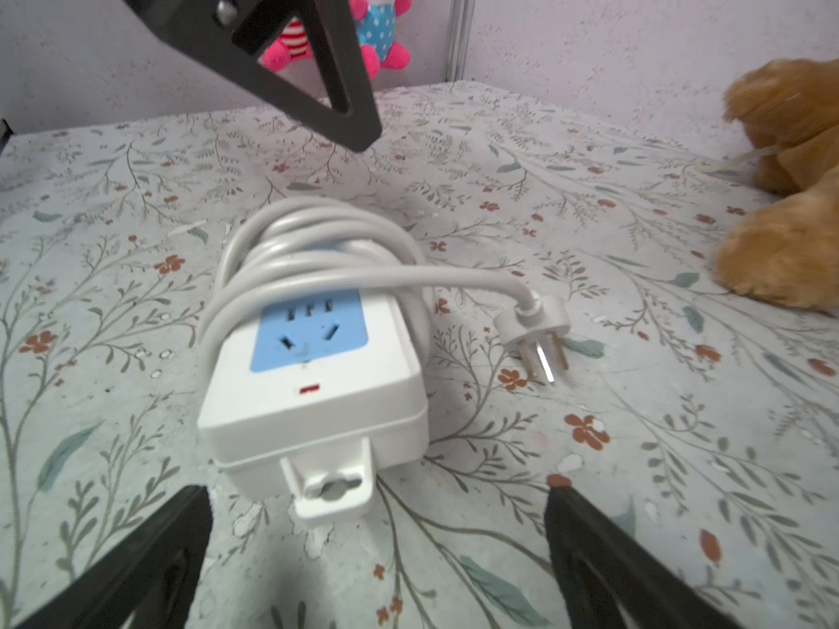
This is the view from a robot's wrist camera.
Sweeping right in the camera image, does the gripper travel away from or toward the plug @ column 531, row 331?
Answer:
Toward
If you numbered the brown plush @ column 789, row 252 and the plug @ column 531, row 331 from left to right, which would get number 1: the plug @ column 531, row 331 or the brown plush @ column 789, row 252?
Answer:
The plug
Turn this picture through a full turn: is the brown plush @ column 789, row 252 then on the left or right of it?
Answer:
Right
